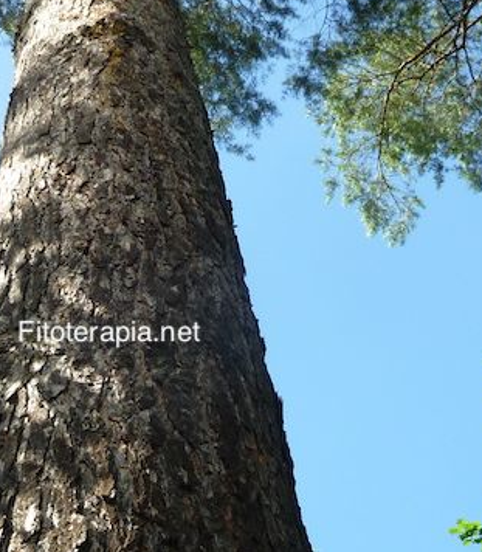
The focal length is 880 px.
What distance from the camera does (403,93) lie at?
11321mm

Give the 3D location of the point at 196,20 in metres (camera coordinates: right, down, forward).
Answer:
(-0.53, -2.80, 10.03)

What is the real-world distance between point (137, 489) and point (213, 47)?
9.02 m

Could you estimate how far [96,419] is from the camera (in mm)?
1642

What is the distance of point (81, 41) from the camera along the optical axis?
2919 millimetres

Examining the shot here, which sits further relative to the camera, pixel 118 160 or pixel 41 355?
pixel 118 160

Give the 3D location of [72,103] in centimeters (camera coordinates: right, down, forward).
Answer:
(-51, -51, 263)

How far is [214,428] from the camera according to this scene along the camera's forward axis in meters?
1.71

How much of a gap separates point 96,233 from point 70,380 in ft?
1.61

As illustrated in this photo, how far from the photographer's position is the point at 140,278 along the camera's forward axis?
198 centimetres

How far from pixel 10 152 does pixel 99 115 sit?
0.31 metres

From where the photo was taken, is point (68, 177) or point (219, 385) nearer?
point (219, 385)

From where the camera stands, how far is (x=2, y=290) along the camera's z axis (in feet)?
6.78

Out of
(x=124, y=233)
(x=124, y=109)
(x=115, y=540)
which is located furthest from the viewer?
(x=124, y=109)

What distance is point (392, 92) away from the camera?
11.2m

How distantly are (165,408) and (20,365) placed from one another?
349 millimetres

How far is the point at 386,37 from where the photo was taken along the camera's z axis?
1084cm

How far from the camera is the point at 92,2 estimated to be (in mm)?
3152

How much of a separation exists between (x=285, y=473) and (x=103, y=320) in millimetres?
496

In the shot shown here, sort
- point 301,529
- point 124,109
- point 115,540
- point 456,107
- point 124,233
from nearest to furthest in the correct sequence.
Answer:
1. point 115,540
2. point 301,529
3. point 124,233
4. point 124,109
5. point 456,107

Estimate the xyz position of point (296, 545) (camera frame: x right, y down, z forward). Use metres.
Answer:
(0.10, 0.50, 1.64)

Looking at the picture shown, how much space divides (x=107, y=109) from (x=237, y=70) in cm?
785

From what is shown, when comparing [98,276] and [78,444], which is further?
[98,276]
